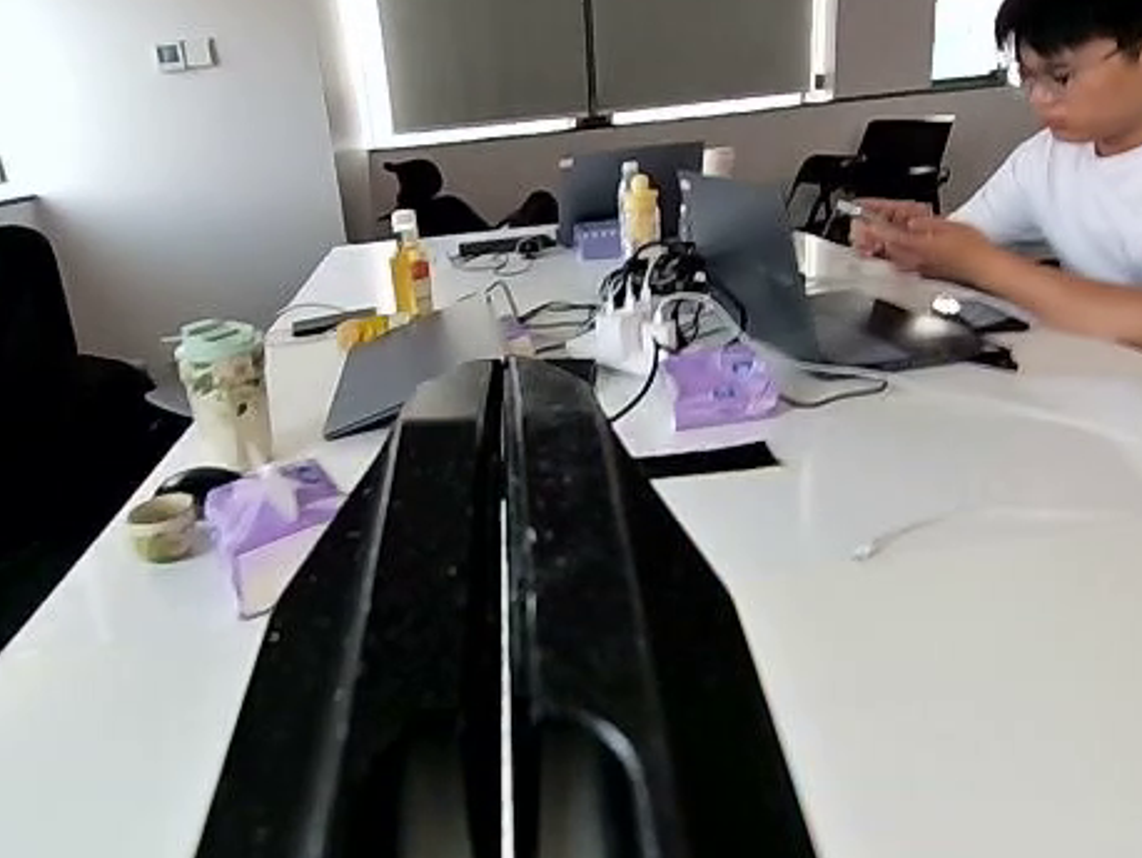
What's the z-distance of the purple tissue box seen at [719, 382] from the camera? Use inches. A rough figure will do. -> About 32 in from the camera.
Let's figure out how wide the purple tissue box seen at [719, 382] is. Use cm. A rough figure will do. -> roughly 10 cm
